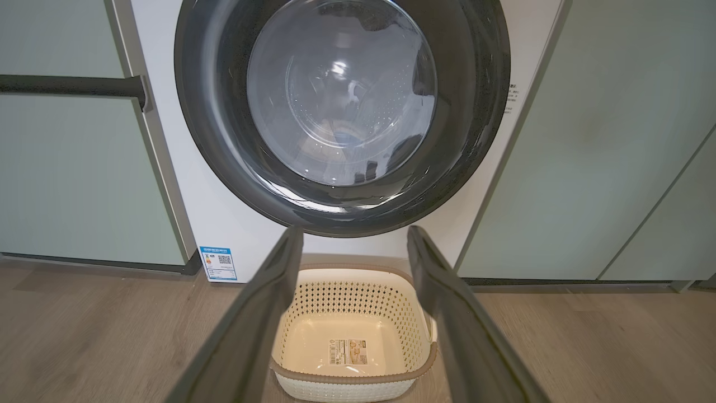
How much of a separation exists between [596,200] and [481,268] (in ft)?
0.92

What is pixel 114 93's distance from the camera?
412 millimetres

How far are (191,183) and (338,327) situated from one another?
426 mm

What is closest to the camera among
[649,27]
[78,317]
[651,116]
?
[649,27]

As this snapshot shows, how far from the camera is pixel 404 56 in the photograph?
0.40 metres

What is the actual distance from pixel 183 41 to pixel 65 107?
25.8 cm

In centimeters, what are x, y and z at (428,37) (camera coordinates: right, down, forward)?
(9.5, -21.0, 36.8)

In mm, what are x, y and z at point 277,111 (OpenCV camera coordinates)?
(-132, -136, 456)

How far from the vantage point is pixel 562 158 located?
0.50 meters

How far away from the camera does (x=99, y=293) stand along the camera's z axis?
645 millimetres

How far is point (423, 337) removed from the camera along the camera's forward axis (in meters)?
0.49

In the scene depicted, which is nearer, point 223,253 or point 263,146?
point 263,146

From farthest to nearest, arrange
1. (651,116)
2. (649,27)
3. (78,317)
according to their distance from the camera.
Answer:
(78,317) > (651,116) > (649,27)

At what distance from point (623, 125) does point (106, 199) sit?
0.97 m

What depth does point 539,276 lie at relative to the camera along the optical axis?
0.70 metres

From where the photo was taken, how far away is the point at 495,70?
37.8 cm

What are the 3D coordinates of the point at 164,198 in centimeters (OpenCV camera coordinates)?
(-36.8, 0.9, 52.1)

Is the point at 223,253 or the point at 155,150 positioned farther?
the point at 223,253

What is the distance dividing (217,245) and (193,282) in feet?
0.63

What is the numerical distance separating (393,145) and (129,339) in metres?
0.67

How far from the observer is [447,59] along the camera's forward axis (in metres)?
0.38

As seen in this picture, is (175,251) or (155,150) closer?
(155,150)

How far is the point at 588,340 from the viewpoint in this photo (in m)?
0.66
